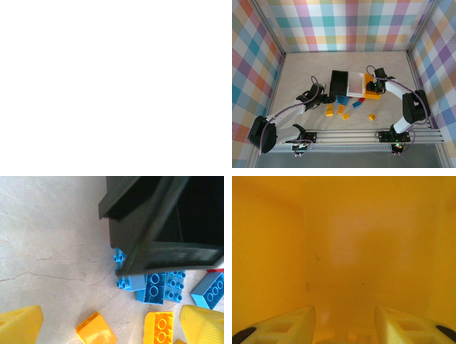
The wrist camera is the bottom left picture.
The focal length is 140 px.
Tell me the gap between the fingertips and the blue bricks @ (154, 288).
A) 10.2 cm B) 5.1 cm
A
